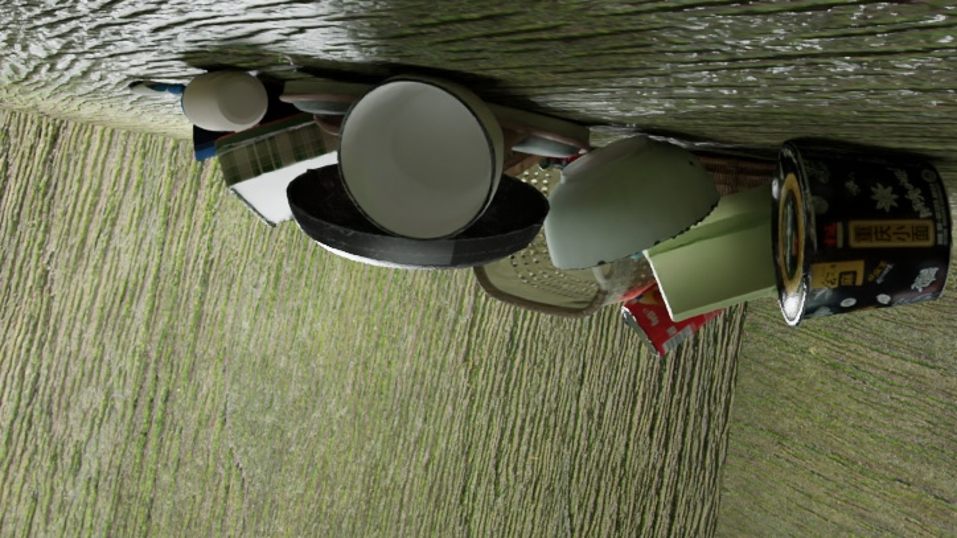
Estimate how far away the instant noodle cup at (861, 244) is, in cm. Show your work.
Edge pixels: (796, 139), (796, 326)
Physical size ≈ 14.0 cm
Size in pixels = 326 − 139 = 187 px
Focal length ≈ 1210 px
Distance from the camera = focal length × physical size / size in pixels = 1210 × 14.0 / 187 = 90.6 cm
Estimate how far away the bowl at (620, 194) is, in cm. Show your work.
Edge pixels: (544, 235), (701, 163)
Physical size ≈ 14.6 cm
Size in pixels = √((701 − 544)² + (235 − 163)²) = 173 px
Distance from the camera = focal length × physical size / size in pixels = 1210 × 14.6 / 173 = 102.1 cm
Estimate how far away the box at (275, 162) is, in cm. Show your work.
Edge pixels: (313, 115), (240, 199)
Physical size ≈ 10.2 cm
Size in pixels = √((313 − 240)² + (199 − 115)²) = 111 px
Distance from the camera = focal length × physical size / size in pixels = 1210 × 10.2 / 111 = 111.2 cm
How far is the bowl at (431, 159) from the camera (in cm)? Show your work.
Edge pixels: (337, 158), (504, 158)
Physical size ≈ 11.6 cm
Size in pixels = 504 − 337 = 167 px
Distance from the camera = focal length × physical size / size in pixels = 1210 × 11.6 / 167 = 84.0 cm
